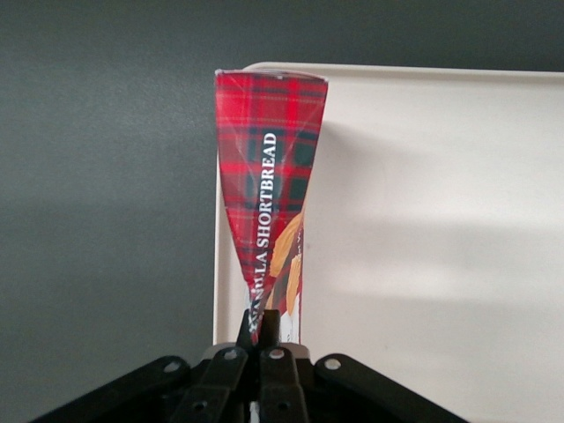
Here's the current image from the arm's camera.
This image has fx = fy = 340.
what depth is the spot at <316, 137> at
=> 0.12 meters
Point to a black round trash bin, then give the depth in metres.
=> no black round trash bin visible
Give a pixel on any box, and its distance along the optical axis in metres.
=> <269, 186>, 0.12 meters
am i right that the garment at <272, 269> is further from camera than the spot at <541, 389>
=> not found
